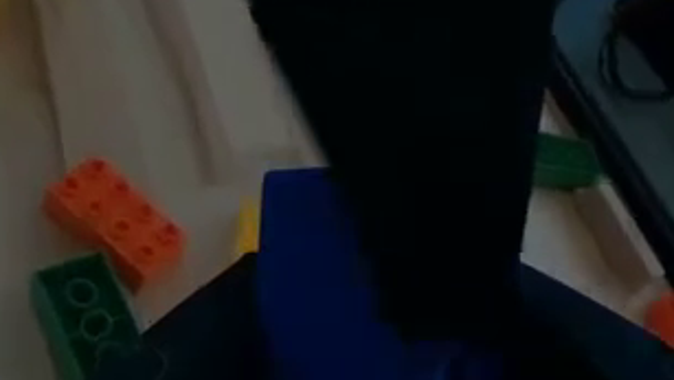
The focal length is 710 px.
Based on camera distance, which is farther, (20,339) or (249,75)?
(249,75)

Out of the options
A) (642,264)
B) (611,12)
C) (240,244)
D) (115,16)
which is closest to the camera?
(240,244)

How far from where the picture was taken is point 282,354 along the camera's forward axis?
0.086m

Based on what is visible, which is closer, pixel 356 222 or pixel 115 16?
pixel 356 222

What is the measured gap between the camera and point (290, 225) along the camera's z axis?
0.086m

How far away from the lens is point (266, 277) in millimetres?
87

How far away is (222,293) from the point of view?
0.090 meters

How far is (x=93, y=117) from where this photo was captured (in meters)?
0.385

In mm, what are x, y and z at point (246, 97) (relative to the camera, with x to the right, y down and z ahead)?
(-57, -57, 441)

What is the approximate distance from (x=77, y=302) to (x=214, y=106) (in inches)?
6.38

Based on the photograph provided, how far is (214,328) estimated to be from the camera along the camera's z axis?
7.9cm

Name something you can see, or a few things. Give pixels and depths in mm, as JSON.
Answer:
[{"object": "small blue brick", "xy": [352, 337], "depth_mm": 82}]

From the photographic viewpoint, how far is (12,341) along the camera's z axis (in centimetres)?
30.3

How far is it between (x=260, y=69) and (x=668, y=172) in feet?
6.523

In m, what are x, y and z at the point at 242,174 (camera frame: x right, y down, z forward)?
(-0.054, -0.009, 0.406)

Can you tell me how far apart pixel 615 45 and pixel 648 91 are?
0.206 m

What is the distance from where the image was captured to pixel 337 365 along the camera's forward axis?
8.3 centimetres
